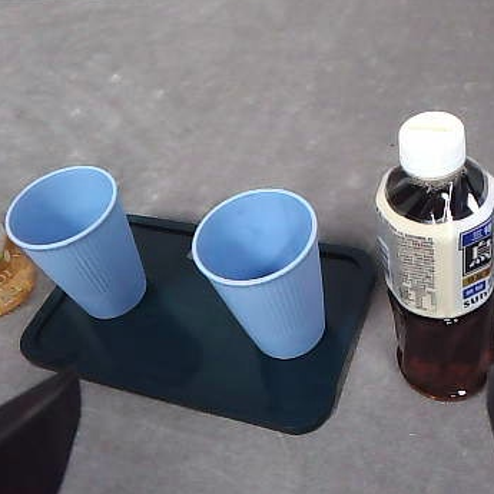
By how much should the gripper move forward to bring its tips level with the tray at [171, 348]?
About 32.8 cm.

Identify whether the tray at [171, 348] is left or right of the gripper in the image.
Left.

